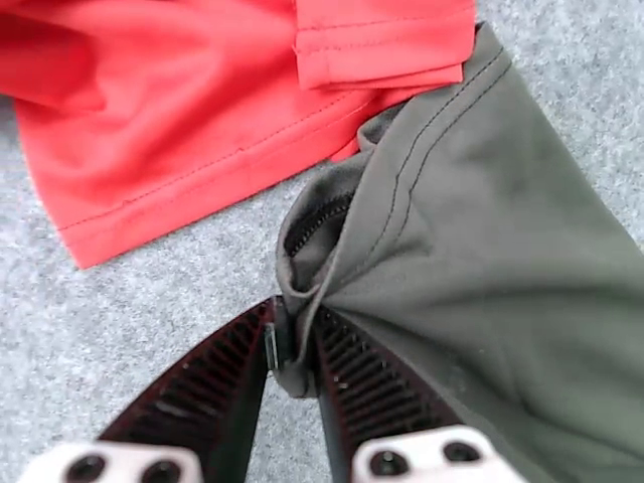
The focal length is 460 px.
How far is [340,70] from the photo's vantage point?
0.477 feet

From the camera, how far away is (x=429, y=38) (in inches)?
5.80

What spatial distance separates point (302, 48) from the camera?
0.464ft

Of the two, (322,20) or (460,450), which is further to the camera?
(322,20)

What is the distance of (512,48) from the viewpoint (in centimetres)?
17.9

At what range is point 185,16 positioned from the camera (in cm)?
13.7

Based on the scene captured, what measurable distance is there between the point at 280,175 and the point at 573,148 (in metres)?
0.123

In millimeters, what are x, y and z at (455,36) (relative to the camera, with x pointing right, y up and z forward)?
(47, 64, 149)

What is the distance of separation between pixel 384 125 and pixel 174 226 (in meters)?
0.088

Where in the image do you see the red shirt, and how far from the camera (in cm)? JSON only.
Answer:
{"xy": [182, 112], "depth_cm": 15.2}

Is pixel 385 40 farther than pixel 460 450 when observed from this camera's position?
Yes

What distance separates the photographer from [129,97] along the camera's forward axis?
157 mm

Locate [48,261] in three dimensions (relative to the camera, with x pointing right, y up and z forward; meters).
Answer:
(-0.105, -0.010, 0.186)

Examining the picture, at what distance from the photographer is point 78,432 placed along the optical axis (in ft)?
0.666

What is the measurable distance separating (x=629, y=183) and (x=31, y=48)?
0.767 feet

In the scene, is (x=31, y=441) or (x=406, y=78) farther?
(x=31, y=441)

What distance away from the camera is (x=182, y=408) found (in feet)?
0.288

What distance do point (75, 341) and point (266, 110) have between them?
12.6 centimetres
